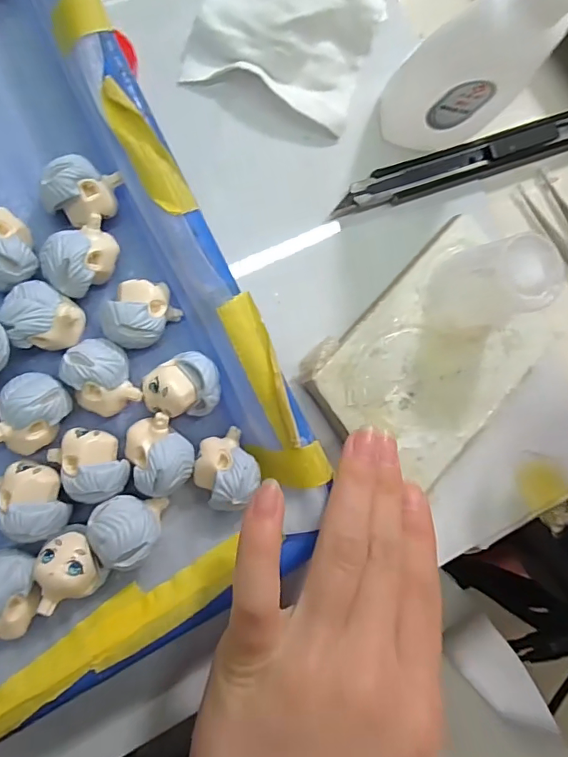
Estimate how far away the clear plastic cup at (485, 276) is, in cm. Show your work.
Opposite edges: (423, 304), (564, 265)
Actual size ≈ 5.7 cm
Apparent size = √((564 - 423)² + (304 - 265)²) = 146 px
Focal length ≈ 480 px
Distance = focal length · actual size / apparent size = 480 · 5.7 / 146 = 18.7 cm
